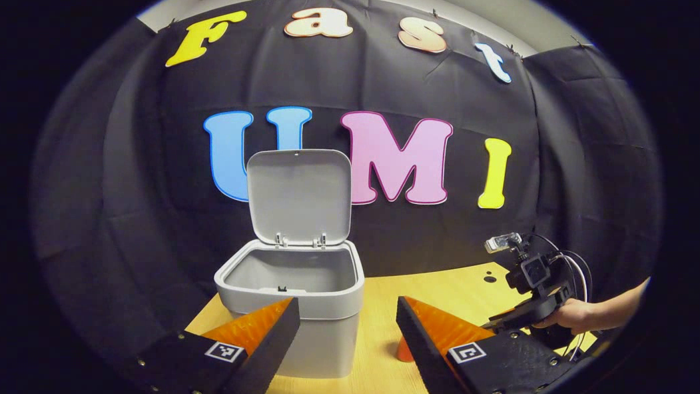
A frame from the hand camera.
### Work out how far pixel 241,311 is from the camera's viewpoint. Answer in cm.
20.6 centimetres

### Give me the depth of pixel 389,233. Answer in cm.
68.3 centimetres

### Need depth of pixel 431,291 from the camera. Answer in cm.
61.4 centimetres

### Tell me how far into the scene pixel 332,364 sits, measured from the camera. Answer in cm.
25.0 centimetres

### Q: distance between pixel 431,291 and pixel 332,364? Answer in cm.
47.7 centimetres

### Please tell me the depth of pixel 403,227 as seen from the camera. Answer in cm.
68.0 centimetres

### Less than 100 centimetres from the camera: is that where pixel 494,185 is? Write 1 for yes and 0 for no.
1

